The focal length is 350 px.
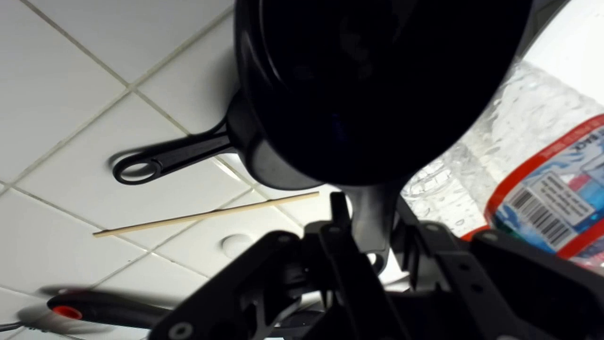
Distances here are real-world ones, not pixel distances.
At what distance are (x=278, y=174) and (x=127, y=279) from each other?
20.6 cm

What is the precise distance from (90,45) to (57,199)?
0.394 ft

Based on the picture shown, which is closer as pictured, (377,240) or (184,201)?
(377,240)

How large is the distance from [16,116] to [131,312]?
0.692ft

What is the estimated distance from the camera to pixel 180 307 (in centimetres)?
8.9

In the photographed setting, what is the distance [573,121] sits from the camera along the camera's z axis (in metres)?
0.146

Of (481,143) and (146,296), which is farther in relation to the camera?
(146,296)

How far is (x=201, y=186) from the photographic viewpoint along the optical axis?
0.841ft

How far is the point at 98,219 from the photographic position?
25.8cm

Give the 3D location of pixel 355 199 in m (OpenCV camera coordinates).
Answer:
(0.019, 0.010, 0.127)

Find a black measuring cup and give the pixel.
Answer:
(377, 89)

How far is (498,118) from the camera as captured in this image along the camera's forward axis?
6.73 inches

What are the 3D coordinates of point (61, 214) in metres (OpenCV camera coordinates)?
(-0.173, 0.030, 0.246)

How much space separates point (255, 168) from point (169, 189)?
0.281 feet

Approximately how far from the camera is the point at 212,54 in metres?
0.190

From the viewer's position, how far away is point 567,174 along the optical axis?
140 millimetres

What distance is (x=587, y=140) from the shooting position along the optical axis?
0.139 m

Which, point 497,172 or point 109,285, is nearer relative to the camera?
point 497,172
